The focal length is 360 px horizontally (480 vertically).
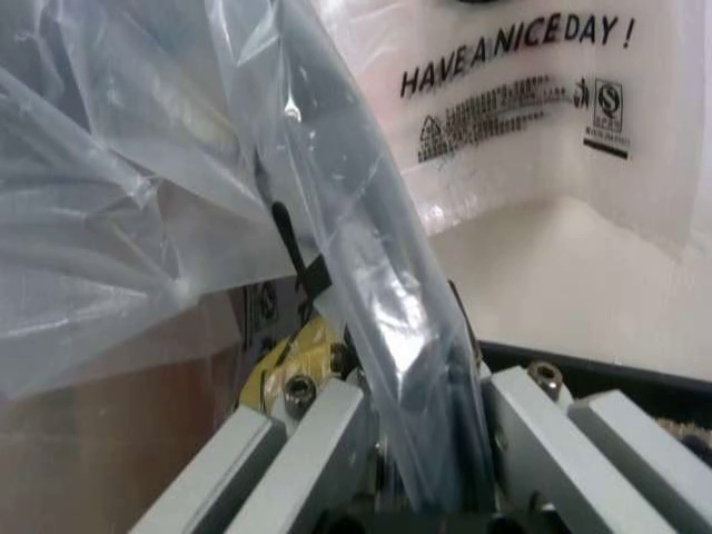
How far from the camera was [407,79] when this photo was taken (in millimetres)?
308

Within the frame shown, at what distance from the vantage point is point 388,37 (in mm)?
295

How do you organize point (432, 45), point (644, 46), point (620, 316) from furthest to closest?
point (620, 316), point (432, 45), point (644, 46)

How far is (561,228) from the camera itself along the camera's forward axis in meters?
0.360

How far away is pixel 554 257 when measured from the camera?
37.7cm

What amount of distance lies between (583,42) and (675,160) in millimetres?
88

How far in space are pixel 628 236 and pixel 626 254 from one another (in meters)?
0.016

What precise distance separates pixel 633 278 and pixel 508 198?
0.133 meters

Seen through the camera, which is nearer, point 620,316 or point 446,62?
point 446,62

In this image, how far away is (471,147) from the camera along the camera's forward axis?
0.337m

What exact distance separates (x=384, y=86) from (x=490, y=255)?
7.78 inches

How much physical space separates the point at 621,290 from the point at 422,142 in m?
0.231

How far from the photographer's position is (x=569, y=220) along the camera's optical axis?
0.352 metres

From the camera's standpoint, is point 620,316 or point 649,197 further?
point 620,316

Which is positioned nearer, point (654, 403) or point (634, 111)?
point (634, 111)

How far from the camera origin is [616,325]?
375 mm

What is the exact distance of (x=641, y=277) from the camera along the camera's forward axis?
342mm

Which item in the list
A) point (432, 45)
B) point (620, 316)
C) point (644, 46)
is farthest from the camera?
point (620, 316)

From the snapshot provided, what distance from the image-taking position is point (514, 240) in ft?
1.273

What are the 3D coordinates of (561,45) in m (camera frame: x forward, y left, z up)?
(0.279, -0.162, 0.130)

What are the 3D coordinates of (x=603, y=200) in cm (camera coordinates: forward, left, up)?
(29.2, -20.4, 4.1)

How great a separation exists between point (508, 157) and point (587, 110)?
0.233 ft

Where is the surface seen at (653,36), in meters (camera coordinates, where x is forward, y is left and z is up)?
(0.216, -0.182, 0.105)
